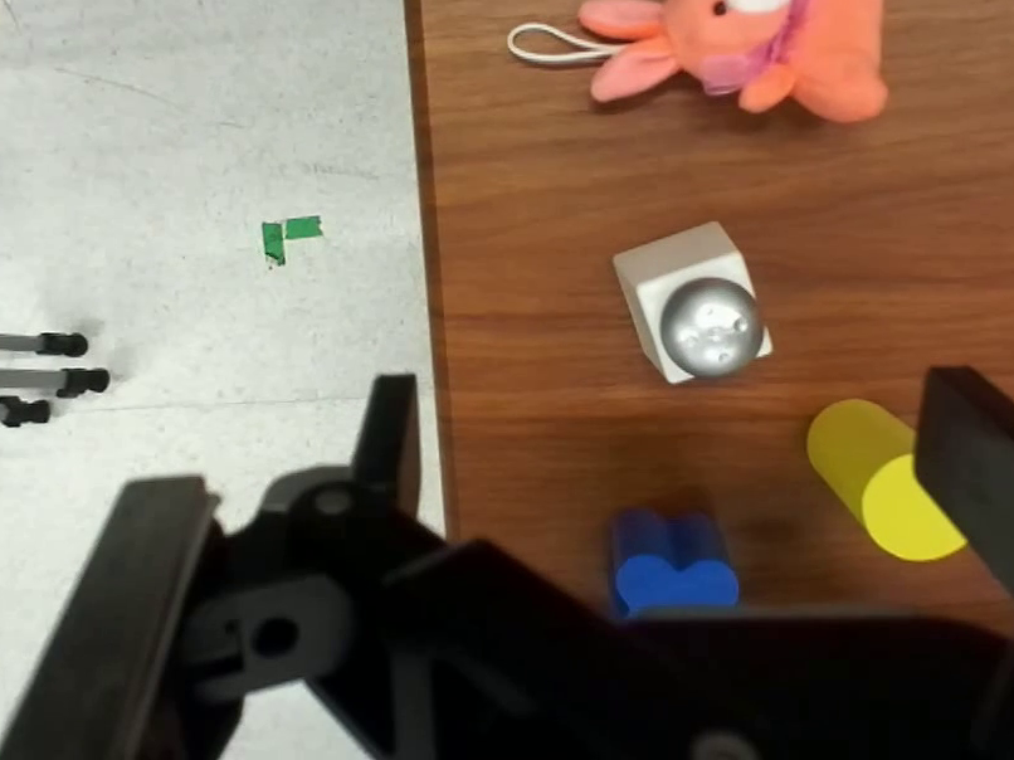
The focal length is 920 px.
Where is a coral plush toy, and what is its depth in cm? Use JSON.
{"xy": [766, 22], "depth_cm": 25.9}
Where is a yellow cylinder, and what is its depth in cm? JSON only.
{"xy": [862, 441], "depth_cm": 26.6}
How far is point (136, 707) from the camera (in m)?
0.08
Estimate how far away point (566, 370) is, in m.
0.31
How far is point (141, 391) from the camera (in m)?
1.15
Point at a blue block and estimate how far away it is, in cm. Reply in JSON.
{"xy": [672, 566], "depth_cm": 27.9}
